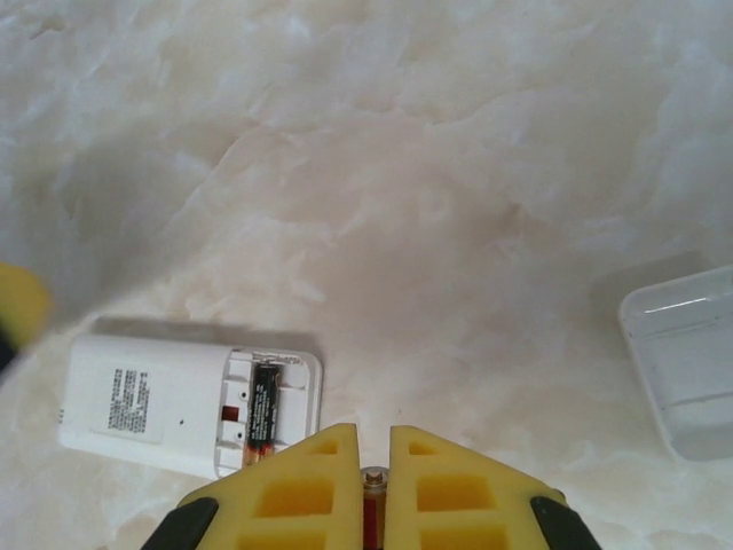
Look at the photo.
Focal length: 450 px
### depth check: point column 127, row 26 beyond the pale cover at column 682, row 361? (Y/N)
Y

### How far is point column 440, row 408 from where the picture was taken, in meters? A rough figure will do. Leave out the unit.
0.17

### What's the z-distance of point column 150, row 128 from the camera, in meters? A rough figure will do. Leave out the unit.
0.24

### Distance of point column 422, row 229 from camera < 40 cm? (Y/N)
Y

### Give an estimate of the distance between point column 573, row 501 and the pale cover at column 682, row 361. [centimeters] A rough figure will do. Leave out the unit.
6

